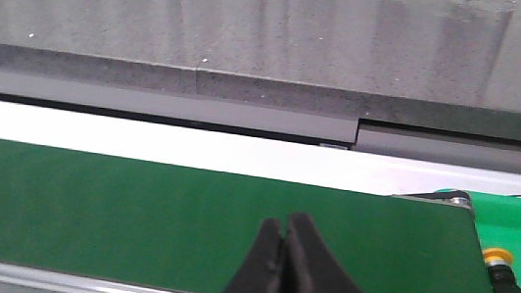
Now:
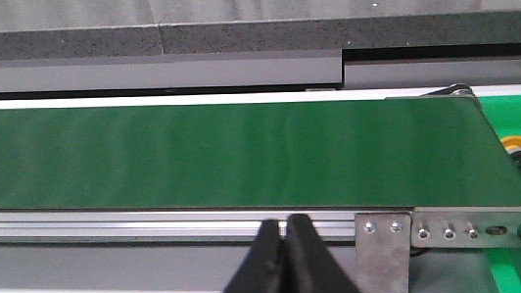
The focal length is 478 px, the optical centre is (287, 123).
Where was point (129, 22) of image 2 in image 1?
[169, 59]
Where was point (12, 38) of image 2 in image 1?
[59, 56]
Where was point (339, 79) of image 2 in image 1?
[352, 140]
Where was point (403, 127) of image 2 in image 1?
[403, 234]
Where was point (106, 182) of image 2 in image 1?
[143, 251]
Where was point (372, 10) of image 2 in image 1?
[393, 86]
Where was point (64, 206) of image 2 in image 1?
[107, 272]
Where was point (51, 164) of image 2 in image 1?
[96, 221]
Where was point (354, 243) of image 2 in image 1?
out of view
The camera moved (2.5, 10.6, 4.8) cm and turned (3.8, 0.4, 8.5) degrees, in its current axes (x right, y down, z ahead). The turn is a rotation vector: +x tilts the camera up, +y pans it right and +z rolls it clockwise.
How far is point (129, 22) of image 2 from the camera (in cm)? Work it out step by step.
Same point in image 1: (169, 59)
Lens distortion: small
Without the rotation = (169, 59) rotated by (-3.8, -0.4, -8.5) degrees = (160, 109)
Shift in y = 109 - 22 = 87 px
Pixels from centre = 109 - 123 = -14 px
Depth = (focal length * move down - pixels from centre * move ahead) / shift = (478 * 10.6 - (-14) * 4.8) / 87 = (5066.8 - (-67.2)) / 87 = 5134 / 87 = 59.0 cm
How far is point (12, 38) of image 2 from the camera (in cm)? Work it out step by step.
Same point in image 1: (59, 56)
Lens distortion: small
Without the rotation = (59, 56) rotated by (-3.8, -0.4, -8.5) degrees = (51, 122)
Shift in y = 122 - 38 = 84 px
Pixels from centre = 122 - 123 = -1 px
Depth = (focal length * move down - pixels from centre * move ahead) / shift = (478 * 10.6 - (-1) * 4.8) / 84 = (5066.8 - (-4.8)) / 84 = 5071.6 / 84 = 60.4 cm
